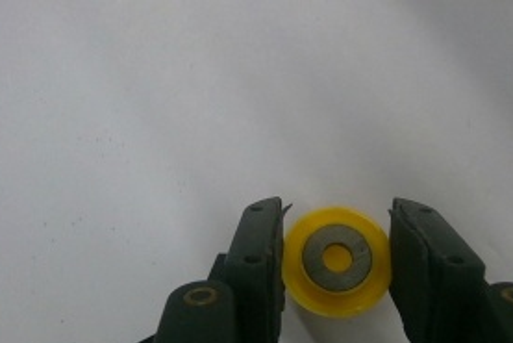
Q: Before I do anything, I need to know how wide the yellow disc located at [339, 303] is.
A: around 2.3 cm
Q: please estimate depth for the yellow disc located at [339, 303]
A: around 8.6 cm
